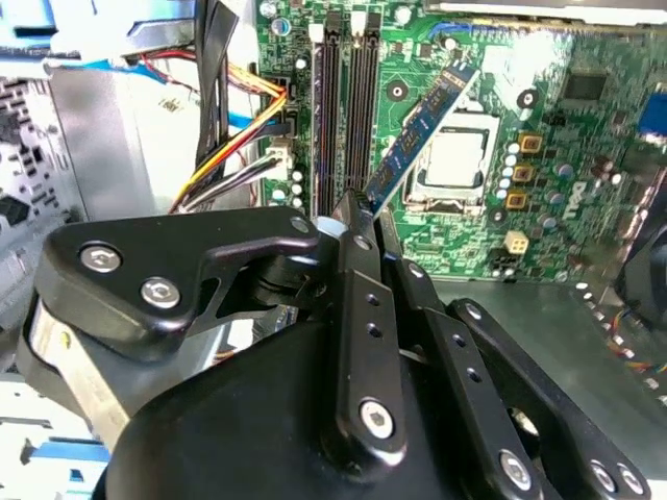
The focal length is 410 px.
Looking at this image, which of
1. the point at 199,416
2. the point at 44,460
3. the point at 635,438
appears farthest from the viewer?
the point at 635,438

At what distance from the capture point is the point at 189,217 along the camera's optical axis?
96mm

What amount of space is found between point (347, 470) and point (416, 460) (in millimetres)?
14

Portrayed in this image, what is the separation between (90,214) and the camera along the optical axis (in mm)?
310

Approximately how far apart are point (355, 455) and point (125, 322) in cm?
4.3

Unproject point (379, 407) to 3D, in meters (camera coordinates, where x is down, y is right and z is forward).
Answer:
(0.027, 0.008, 0.068)

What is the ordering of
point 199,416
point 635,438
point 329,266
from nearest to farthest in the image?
1. point 199,416
2. point 329,266
3. point 635,438

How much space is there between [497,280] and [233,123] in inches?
8.45

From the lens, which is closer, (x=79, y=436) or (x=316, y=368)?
(x=316, y=368)

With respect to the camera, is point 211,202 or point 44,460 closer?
point 44,460

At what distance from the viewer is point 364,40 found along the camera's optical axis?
211 mm

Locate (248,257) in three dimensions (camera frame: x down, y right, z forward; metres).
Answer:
(0.003, -0.020, 0.100)

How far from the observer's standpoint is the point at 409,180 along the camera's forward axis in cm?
25.9

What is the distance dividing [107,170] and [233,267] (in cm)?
24.5

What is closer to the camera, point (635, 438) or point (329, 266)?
point (329, 266)

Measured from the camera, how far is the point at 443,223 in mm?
278

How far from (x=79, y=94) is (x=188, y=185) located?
0.122 metres

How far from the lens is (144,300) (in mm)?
71

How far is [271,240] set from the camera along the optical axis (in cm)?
10.4

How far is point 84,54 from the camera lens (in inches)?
4.55

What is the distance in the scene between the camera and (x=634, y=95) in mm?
231

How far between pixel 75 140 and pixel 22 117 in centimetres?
3.2

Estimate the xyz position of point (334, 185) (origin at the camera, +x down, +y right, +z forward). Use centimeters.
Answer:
(-3.8, 0.1, 26.2)
